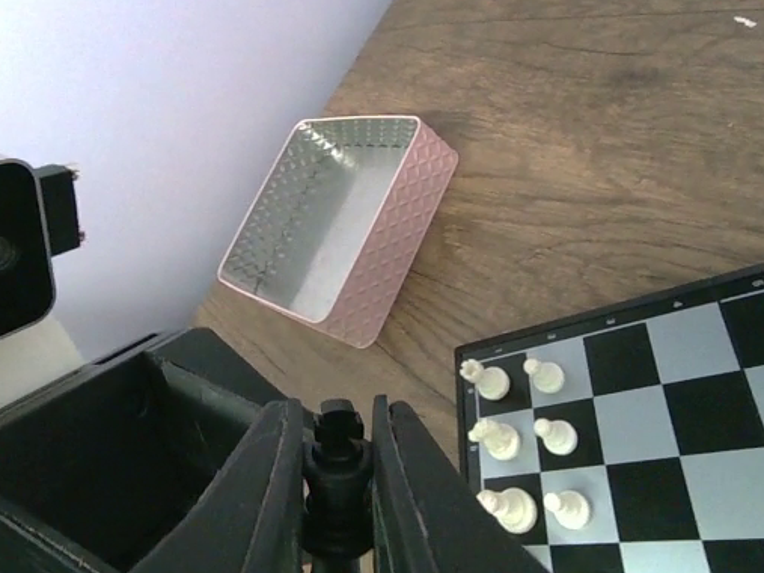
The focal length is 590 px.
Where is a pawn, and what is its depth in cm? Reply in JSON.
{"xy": [568, 507], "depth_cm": 26.1}
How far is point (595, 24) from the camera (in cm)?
42.3
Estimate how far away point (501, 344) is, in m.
0.334
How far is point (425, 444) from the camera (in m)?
0.076
